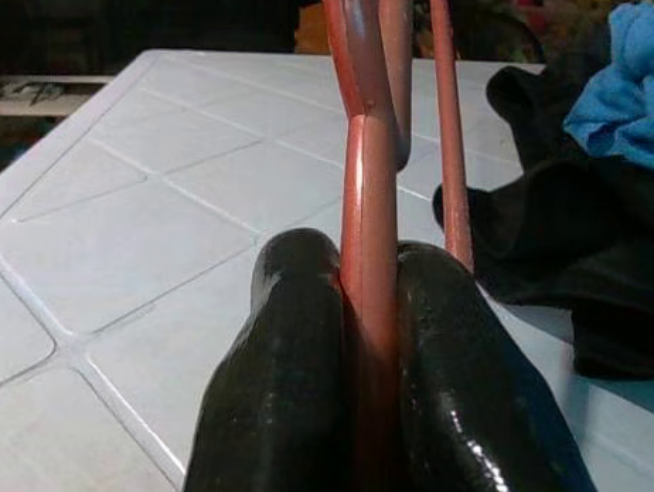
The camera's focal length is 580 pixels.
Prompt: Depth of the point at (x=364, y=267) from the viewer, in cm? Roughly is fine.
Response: 8 centimetres

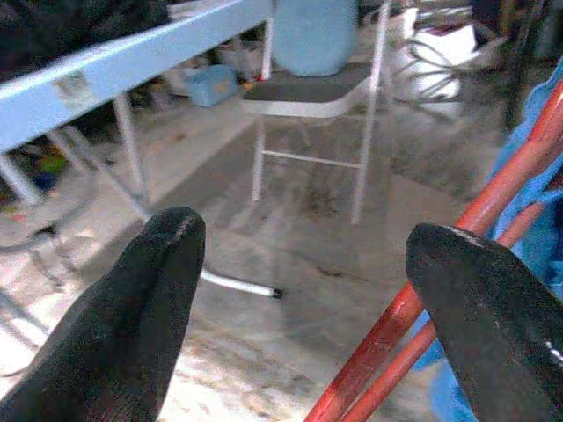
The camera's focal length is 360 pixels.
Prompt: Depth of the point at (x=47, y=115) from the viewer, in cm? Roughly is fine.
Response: 35 centimetres

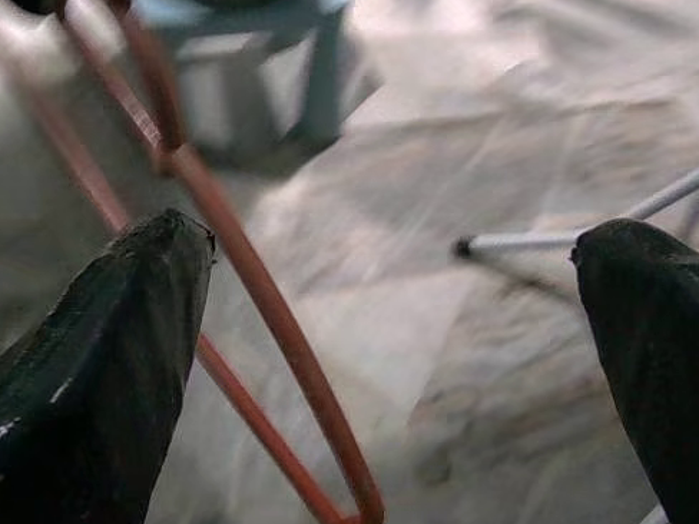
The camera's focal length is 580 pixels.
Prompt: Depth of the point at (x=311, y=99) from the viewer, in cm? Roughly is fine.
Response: 93 centimetres

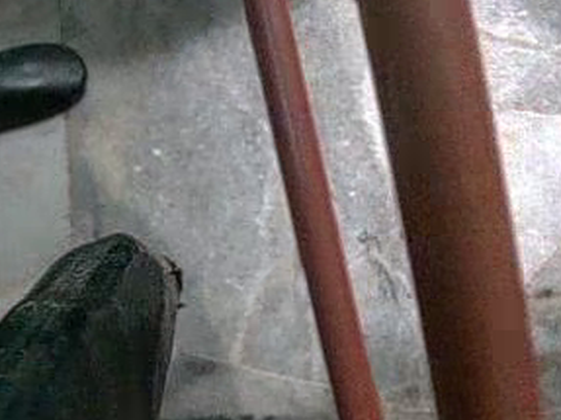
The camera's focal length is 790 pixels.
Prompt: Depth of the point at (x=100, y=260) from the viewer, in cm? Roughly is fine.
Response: 9 centimetres

